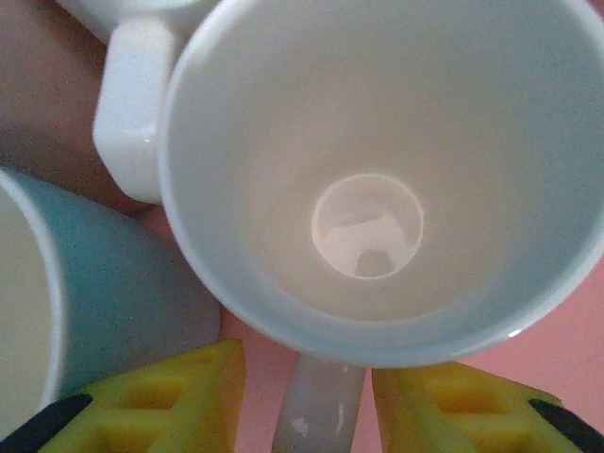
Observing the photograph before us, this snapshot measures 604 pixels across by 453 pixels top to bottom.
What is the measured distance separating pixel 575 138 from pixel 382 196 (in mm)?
77

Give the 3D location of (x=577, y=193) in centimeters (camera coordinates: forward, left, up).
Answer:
(6.1, -4.6, 0.5)

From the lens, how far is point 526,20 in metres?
0.064

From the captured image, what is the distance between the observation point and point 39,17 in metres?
0.086

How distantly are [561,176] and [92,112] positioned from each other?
12.0cm

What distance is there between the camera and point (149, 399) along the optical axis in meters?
0.071

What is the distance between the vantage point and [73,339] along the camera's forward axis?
0.212 feet

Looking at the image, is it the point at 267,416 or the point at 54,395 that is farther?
the point at 267,416

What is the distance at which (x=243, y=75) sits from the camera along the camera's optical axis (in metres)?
0.080

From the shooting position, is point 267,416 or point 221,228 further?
point 267,416

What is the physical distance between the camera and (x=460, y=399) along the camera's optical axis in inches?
2.75

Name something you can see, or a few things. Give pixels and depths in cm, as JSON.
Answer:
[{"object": "pale blue mug", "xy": [113, 282], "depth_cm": 8.0}, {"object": "handle", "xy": [317, 410], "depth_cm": 8.2}]

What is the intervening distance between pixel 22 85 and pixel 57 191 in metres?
0.028

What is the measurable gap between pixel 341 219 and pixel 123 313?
0.277 ft

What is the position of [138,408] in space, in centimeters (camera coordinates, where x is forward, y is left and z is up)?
(6.8, 3.0, -3.4)

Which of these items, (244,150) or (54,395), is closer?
(54,395)

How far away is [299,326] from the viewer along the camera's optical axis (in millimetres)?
63

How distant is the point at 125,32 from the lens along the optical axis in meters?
0.077
